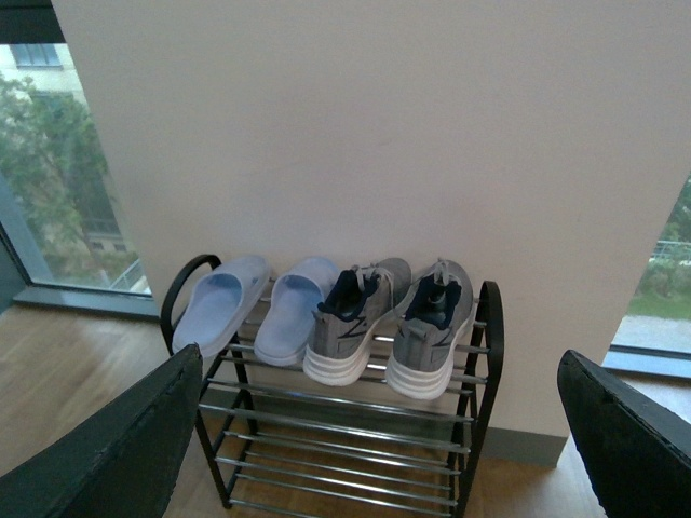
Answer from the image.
**How much approach distance remains between the fingertips and the grey sneaker at 368,291?
a. 25.2 cm b. 37.8 cm**
b

